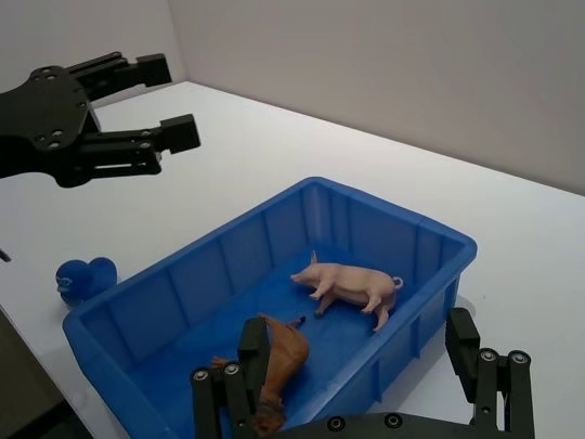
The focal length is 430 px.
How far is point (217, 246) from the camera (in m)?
0.35
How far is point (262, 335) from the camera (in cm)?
16.6
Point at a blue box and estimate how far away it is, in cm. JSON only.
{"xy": [138, 337], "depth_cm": 31.7}
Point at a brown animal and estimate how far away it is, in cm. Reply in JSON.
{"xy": [289, 348], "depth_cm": 29.6}
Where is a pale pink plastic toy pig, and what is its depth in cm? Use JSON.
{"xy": [369, 288], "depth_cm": 34.5}
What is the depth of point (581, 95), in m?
0.45
